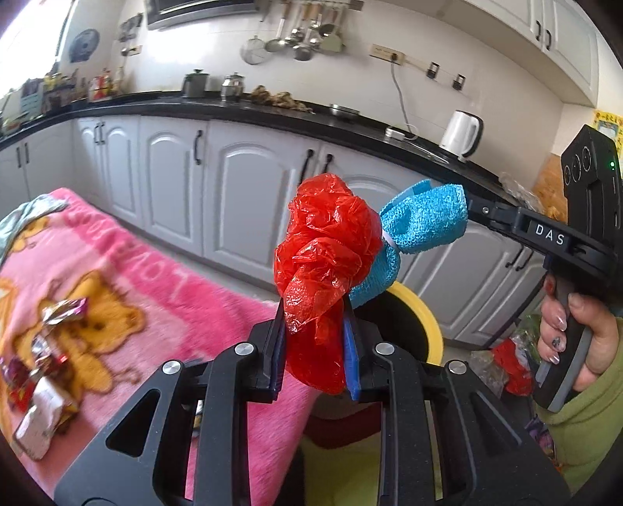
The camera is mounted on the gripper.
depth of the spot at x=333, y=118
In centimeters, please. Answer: 88.8
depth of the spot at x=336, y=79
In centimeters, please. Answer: 96.8
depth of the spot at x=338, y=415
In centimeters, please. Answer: 42.6
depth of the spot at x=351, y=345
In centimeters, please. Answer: 8.2
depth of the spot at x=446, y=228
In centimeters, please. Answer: 16.3
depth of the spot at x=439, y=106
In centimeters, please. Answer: 90.6
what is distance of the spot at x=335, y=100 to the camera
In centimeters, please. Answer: 102.6
